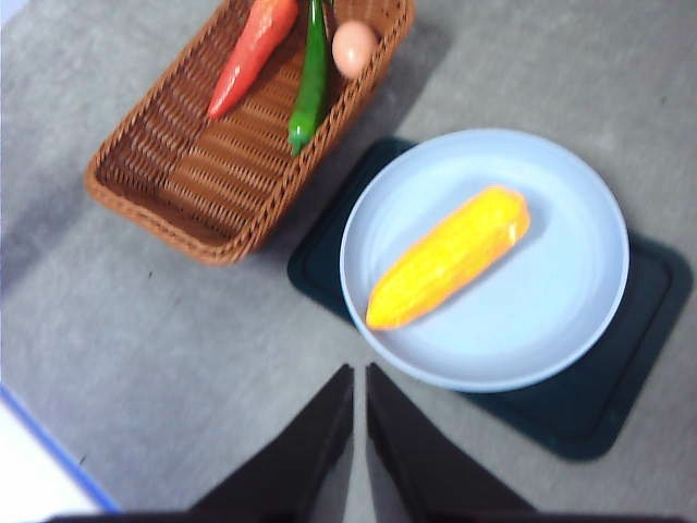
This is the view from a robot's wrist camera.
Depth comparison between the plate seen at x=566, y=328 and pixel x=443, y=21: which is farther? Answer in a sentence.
Checking the plate seen at x=566, y=328 against pixel x=443, y=21, the farther from the camera turns out to be pixel x=443, y=21.
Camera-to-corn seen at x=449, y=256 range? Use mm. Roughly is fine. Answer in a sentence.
In camera coordinates, the corn seen at x=449, y=256 has a depth of 336 mm.
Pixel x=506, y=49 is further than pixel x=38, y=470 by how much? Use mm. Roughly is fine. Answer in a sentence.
The front-to-back separation from pixel x=38, y=470 back to pixel x=506, y=49 is 69 mm.
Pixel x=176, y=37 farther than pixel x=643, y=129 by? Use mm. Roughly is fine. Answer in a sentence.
The depth gap between pixel x=643, y=129 and the farther pixel x=176, y=37 is 184 mm.
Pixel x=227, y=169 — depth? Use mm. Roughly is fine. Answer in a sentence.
The distance between the lens and pixel x=227, y=169 is 457 mm.
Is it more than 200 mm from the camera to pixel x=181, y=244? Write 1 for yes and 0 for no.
1
